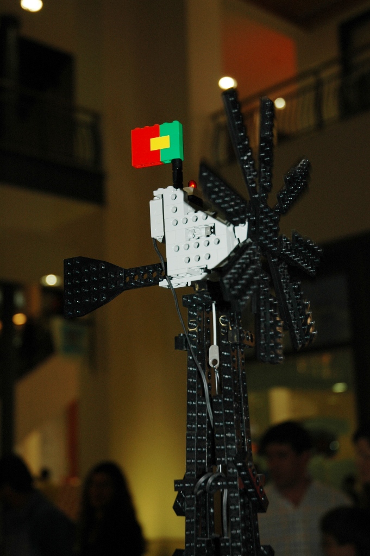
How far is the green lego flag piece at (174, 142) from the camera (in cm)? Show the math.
Opposite edges: (167, 122), (168, 163)
Actual size ≈ 3.2 cm
Size in the image = sqrt((168 - 167)^2 + (163 - 122)^2) = 41 px
Focal length ≈ 920 px
Depth = focal length * actual size / size in the image = 920 * 3.2 / 41 = 71.8 cm
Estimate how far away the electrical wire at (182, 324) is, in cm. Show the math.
Opposite edges: (155, 239), (212, 419)
Actual size ≈ 13.7 cm
Size in the image = sqrt((212 - 155)^2 + (419 - 239)^2) = 189 px
Depth = focal length * actual size / size in the image = 920 * 13.7 / 189 = 66.7 cm
